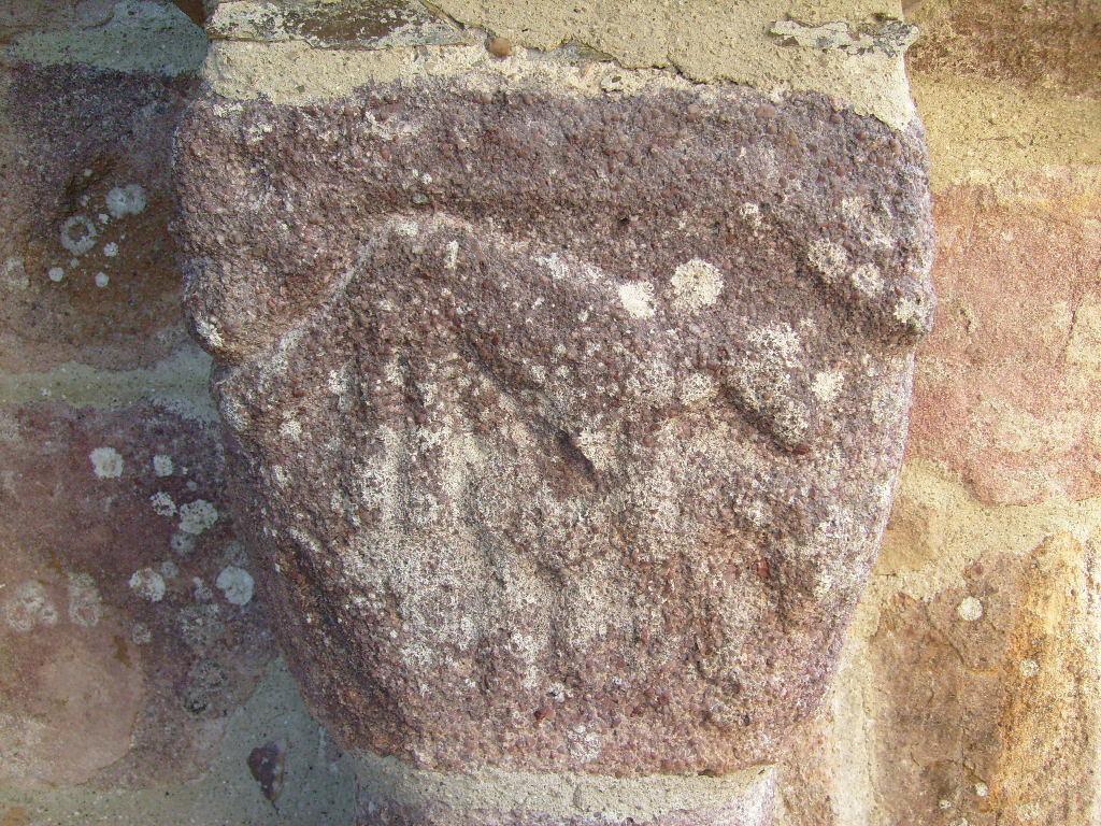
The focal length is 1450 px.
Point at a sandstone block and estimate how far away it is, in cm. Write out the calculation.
Position in the image: (558, 406)
Endpoints: (184, 201), (867, 570)
Size in pixels = √((867 − 184)² + (570 − 201)²) = 776 px
Physical size ≈ 31.0 cm
Depth = focal length × physical size / size in pixels = 1450 × 31.0 / 776 = 57.9 cm
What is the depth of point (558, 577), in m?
0.59
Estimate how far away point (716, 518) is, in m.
0.58
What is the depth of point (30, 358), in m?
0.73
